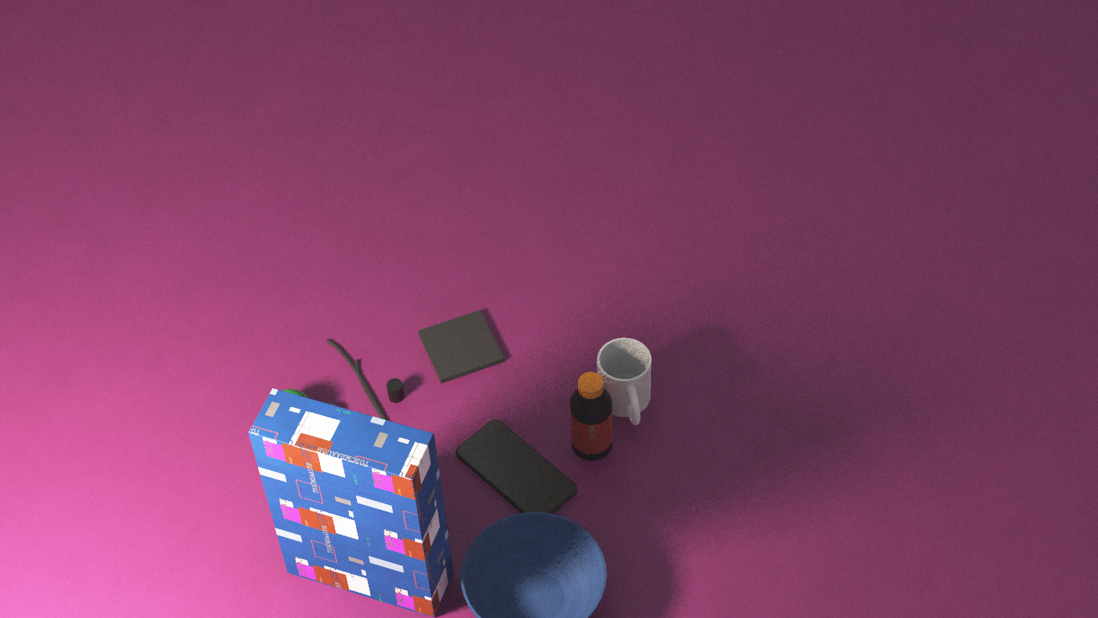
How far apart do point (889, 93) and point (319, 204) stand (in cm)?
82.4

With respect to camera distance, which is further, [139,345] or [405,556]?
[139,345]

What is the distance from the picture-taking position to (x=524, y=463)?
220.8 centimetres

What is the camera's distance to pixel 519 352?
2.32 m

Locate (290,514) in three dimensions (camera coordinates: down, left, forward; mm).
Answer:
(227, 286, 2014)

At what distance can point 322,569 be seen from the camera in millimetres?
2093

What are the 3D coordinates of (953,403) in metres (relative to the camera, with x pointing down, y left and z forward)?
(0.117, -0.502, 2.254)

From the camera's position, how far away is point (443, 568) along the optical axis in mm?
2072

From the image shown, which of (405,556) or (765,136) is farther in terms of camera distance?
(765,136)

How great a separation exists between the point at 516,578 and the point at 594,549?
0.10m

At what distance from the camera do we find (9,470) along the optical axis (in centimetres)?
223.4

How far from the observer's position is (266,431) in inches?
74.97

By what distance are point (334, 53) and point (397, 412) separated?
66.1cm

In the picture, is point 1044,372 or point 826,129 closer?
point 1044,372

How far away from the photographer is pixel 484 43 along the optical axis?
2.68 m

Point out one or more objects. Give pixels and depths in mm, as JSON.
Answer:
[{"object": "phone", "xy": [515, 470], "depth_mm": 2202}, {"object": "bottle", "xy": [591, 418], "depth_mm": 2147}]

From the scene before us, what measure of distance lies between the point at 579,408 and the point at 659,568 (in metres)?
0.21

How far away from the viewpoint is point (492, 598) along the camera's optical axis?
6.864 ft
